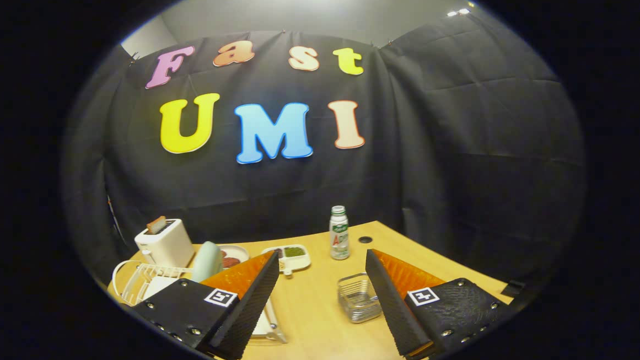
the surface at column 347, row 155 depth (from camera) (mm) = 895
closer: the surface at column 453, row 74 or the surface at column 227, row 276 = surface at column 227, row 276
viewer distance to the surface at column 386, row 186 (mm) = 971
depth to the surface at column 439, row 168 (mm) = 747
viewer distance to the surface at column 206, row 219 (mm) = 689
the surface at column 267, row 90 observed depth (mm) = 729
